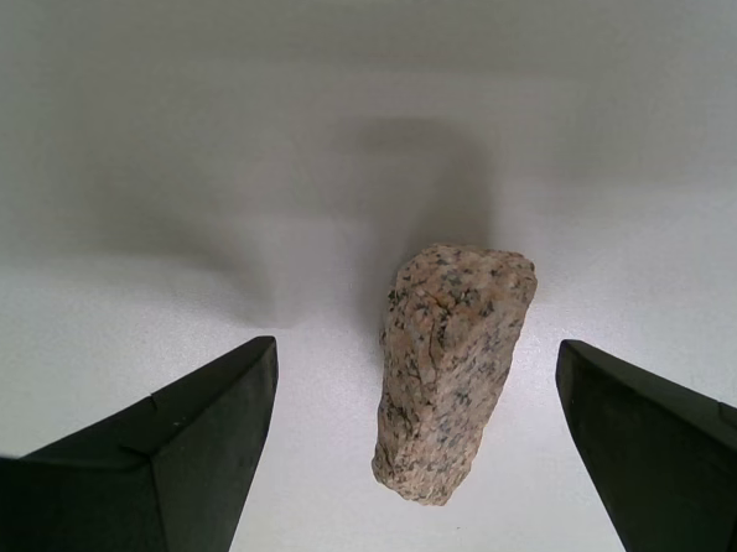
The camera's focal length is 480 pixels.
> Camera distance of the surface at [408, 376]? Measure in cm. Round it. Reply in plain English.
The surface at [408, 376] sits 9 centimetres from the camera.
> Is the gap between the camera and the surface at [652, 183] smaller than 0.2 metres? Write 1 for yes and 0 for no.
1
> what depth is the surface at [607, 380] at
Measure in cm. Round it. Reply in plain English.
The surface at [607, 380] appears at a camera distance of 8 centimetres.
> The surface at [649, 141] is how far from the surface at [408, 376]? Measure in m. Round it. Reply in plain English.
The segment joining the surface at [408, 376] and the surface at [649, 141] has a length of 0.08 metres.
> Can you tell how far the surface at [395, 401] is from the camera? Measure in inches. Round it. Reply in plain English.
The camera is separated from the surface at [395, 401] by 4 inches.
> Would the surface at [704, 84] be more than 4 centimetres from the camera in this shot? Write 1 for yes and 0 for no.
1
